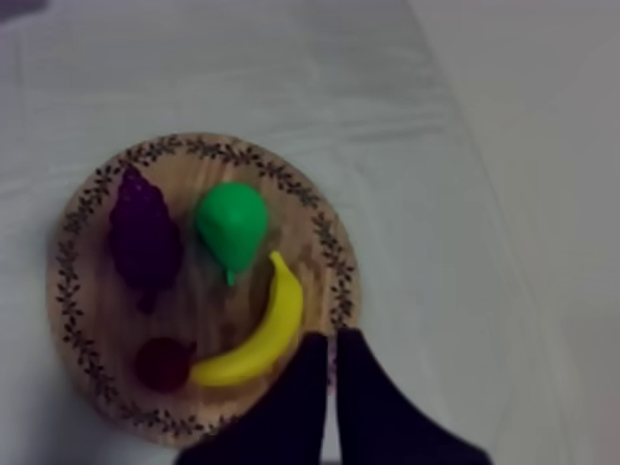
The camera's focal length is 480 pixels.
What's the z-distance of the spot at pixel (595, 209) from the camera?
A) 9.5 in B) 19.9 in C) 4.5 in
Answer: B
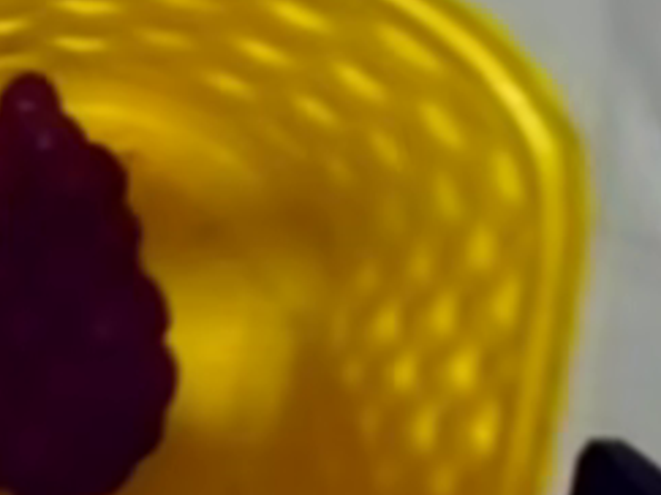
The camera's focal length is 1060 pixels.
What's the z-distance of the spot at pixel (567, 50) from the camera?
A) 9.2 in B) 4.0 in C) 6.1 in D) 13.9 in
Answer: D
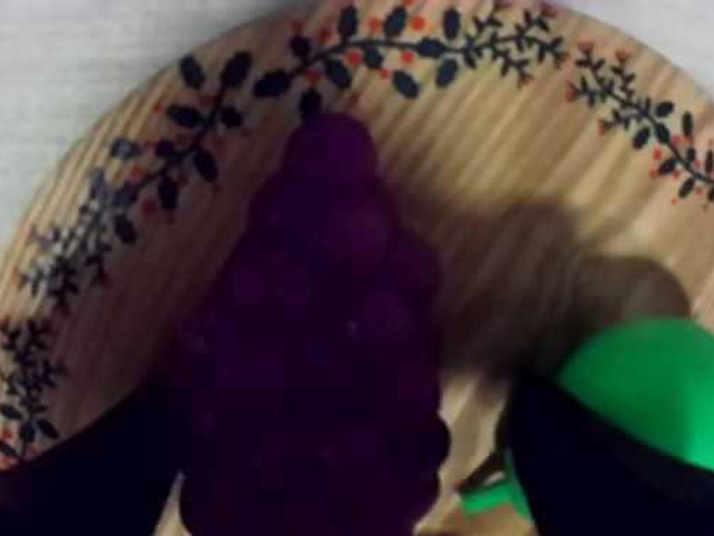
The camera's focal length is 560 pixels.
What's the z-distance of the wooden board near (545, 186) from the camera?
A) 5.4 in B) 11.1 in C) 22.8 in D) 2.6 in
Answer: A
